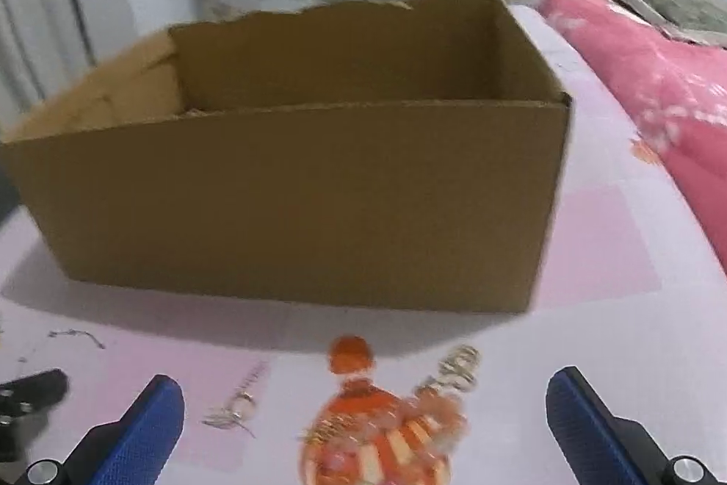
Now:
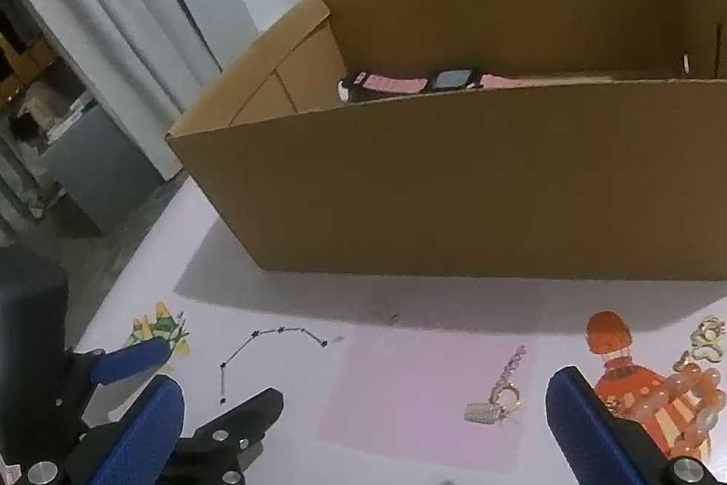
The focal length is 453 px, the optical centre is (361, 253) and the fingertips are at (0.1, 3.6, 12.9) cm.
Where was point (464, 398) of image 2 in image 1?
[205, 403]
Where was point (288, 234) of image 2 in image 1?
[92, 244]
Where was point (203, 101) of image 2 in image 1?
[36, 115]
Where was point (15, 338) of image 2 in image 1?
out of view
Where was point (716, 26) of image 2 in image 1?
[513, 74]
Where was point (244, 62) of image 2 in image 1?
[80, 85]
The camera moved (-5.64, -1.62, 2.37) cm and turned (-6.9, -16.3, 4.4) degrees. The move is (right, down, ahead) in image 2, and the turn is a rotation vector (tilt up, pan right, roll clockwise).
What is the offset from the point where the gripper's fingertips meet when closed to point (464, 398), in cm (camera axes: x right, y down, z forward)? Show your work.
Same point in image 1: (205, 403)
Lens distortion: too large to triangulate
Depth ≈ 19.3 cm
Right of the camera ≈ 4.7 cm
Down from the camera ≈ 6.6 cm
From the fingertips = (right, down, depth) - fingertips = (4.7, 6.6, 19.3) - (0.1, 3.6, 12.9) = (4.6, 3.0, 6.4) cm
Between the fingers? no
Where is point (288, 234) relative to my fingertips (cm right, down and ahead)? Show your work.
Same point in image 1: (92, 244)
Lens distortion: too large to triangulate
Depth ≈ 25.4 cm
Right of the camera = (x - centre x) × depth / focal length = (288 - 361) × 25.4 / 453 = -4.1 cm
Down from the camera = (y - centre y) × depth / focal length = (234 - 253) × 25.4 / 453 = -1.1 cm
From the fingertips = (right, down, depth) - fingertips = (-4.1, -1.1, 25.4) - (0.1, 3.6, 12.9) = (-4.2, -4.7, 12.5) cm
Between the fingers? no
